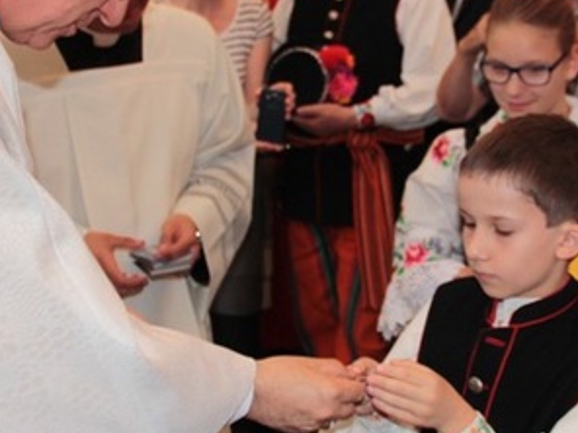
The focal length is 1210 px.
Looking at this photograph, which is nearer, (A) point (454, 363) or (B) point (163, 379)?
(B) point (163, 379)

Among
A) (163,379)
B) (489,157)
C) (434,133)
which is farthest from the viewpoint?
(434,133)

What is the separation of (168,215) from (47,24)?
1113 millimetres

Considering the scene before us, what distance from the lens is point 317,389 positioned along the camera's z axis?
6.06ft

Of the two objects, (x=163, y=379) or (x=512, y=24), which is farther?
(x=512, y=24)

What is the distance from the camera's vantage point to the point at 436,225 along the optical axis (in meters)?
3.04

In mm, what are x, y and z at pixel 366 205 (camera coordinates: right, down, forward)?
(263, -37, 4109)

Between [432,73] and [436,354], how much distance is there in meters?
2.17

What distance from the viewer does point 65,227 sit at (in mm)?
1554

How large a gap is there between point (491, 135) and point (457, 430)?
546mm

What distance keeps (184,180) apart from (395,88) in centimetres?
137

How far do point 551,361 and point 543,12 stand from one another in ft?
3.63

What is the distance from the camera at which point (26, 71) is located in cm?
283

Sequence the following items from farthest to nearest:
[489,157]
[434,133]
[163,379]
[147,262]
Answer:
[434,133], [147,262], [489,157], [163,379]

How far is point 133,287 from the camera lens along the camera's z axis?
273cm

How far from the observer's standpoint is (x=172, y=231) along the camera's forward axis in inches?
110

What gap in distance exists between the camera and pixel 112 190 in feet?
9.25

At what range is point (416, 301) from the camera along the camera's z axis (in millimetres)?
2942

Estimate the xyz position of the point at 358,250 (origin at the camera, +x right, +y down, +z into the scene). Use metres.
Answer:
(0.24, 0.12, 4.14)

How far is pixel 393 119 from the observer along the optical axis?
411 cm

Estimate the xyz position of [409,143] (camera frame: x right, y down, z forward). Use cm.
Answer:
(43, -26, 427)

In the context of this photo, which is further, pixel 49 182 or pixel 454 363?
pixel 49 182

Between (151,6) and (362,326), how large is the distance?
1603mm
